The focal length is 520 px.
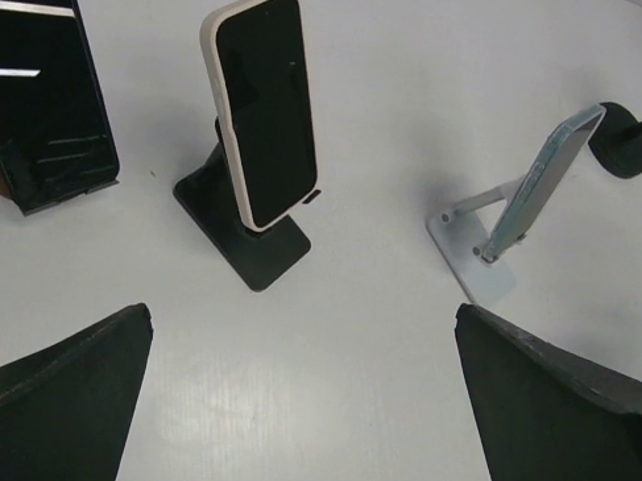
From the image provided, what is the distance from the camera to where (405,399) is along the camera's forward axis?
0.46 meters

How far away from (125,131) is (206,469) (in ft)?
0.90

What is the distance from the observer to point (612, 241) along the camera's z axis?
0.66 meters

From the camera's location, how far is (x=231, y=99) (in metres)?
0.30

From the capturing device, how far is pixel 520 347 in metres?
0.11

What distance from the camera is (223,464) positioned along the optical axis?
0.38 meters

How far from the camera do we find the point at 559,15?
76.6 centimetres

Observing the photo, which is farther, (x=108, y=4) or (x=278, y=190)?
(x=108, y=4)

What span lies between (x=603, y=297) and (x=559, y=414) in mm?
611

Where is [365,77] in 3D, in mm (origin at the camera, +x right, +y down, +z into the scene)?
(48, -175, 560)

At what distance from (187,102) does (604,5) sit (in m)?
0.72

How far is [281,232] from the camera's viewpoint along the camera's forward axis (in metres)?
0.45

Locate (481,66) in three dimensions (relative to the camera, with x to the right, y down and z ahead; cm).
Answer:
(20.0, -21.6, 65.2)

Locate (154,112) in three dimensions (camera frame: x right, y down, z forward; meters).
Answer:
(-0.142, -0.109, 0.441)

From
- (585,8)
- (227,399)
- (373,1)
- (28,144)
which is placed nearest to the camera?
(28,144)

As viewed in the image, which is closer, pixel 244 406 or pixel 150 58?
pixel 244 406

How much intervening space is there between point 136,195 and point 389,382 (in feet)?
0.89

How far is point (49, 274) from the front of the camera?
36.6 centimetres

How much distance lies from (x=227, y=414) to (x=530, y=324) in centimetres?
34.1

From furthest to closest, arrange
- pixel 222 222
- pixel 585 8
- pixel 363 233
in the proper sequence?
pixel 585 8
pixel 363 233
pixel 222 222

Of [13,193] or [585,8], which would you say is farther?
[585,8]

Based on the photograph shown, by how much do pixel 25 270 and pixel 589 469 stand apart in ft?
1.24

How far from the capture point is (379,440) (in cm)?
43.9
